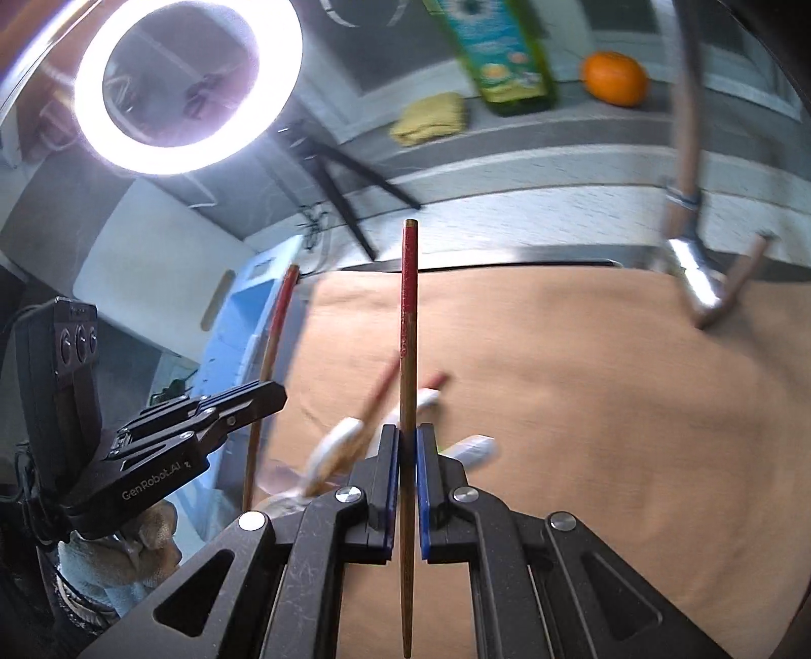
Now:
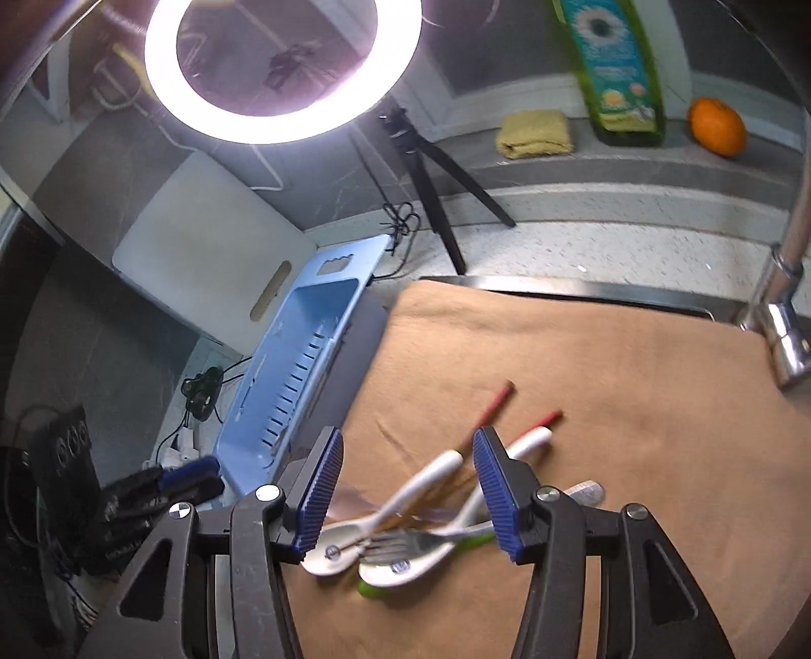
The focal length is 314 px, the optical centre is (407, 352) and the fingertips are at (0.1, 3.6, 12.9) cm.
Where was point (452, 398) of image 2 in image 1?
[355, 373]
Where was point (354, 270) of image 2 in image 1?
[273, 272]
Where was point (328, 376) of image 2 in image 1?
[258, 367]
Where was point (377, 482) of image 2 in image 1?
[301, 455]
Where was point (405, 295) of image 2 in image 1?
[319, 287]
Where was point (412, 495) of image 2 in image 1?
[324, 461]
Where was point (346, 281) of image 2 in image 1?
[267, 282]
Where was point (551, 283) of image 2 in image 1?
[451, 257]
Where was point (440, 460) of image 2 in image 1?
[341, 426]
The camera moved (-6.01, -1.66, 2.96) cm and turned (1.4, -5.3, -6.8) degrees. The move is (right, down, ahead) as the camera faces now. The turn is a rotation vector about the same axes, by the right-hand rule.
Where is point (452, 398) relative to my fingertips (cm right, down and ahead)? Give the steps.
In image 1: (355, 373)
Lens distortion: small
Without the rotation = (355, 373) rotated by (-1.4, 5.3, 6.8) degrees = (382, 376)
Disparity in x = 382 - 452 = -70 px
Pixels from centre = 382 - 407 = -25 px
Depth = (focal length * move right - pixels from centre * move ahead) / disparity = (314 * (-6.01) - (-25) * 2.96) / (-70) = (-1887.14 - (-74)) / (-70) = -1813.14 / (-70) = 25.9 cm
Right of the camera = (x - centre x) * depth / focal length = (452 - 407) * 25.9 / 314 = 3.7 cm
Down from the camera = (y - centre y) * depth / focal length = (398 - 352) * 25.9 / 314 = 3.8 cm
Offset = (right, down, depth) - fingertips = (3.7, 3.8, 25.9) - (0.1, 3.6, 12.9) = (3.6, 0.2, 13.0) cm
Between the fingers? no
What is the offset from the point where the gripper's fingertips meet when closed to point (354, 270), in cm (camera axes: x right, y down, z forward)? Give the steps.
In image 1: (273, 272)
Lens distortion: too large to triangulate
Depth: about 34.1 cm
Right of the camera: about -6.0 cm
Down from the camera: about -9.2 cm
Offset = (right, down, depth) - fingertips = (-6.0, -9.2, 34.1) - (0.1, 3.6, 12.9) = (-6.1, -12.8, 21.2) cm
Between the fingers? no
